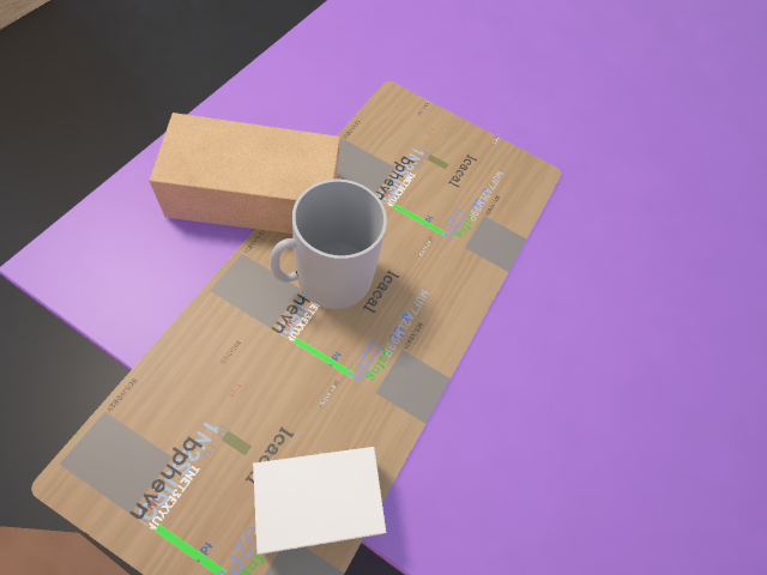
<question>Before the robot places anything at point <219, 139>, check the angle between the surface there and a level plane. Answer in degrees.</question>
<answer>~0 deg</answer>
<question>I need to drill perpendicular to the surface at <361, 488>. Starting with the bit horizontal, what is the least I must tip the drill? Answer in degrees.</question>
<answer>~90 deg</answer>
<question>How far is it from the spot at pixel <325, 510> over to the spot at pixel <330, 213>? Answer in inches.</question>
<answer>~12.3 inches</answer>
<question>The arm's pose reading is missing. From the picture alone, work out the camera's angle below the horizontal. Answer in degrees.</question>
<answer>~63 deg</answer>
